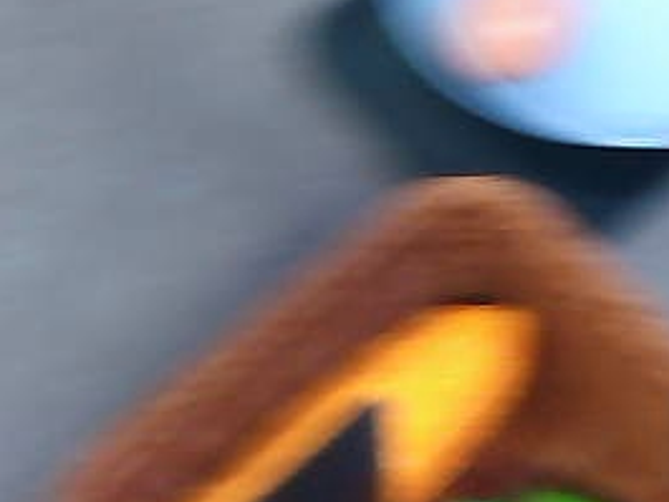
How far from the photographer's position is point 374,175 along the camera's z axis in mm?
495

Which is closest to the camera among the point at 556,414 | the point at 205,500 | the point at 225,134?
the point at 205,500

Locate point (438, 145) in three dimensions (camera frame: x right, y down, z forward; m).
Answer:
(0.043, -0.045, 0.491)

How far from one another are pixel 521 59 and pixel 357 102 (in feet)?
0.246

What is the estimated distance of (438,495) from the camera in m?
0.424

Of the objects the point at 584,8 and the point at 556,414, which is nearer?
the point at 556,414

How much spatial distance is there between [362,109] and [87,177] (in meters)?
0.122

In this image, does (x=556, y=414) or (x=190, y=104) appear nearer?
(x=556, y=414)

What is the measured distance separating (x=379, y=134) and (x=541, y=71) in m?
0.076

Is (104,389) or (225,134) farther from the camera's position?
(225,134)

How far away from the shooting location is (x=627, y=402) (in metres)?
0.397

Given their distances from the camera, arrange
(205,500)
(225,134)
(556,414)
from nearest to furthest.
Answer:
1. (205,500)
2. (556,414)
3. (225,134)

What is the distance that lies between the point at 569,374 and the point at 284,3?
23.2 cm

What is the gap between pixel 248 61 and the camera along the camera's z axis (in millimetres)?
534

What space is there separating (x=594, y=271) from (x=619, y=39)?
149mm

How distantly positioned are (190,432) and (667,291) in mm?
186

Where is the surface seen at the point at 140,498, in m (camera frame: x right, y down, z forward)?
(-0.063, 0.082, 0.414)

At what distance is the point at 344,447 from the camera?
11.6 cm

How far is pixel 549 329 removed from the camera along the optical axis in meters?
0.417

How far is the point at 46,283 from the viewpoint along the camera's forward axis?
0.509 metres

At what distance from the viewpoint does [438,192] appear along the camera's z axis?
1.351 feet

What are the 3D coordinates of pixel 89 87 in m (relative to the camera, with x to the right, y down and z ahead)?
(-0.109, -0.075, 0.547)

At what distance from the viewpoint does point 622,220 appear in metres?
0.460
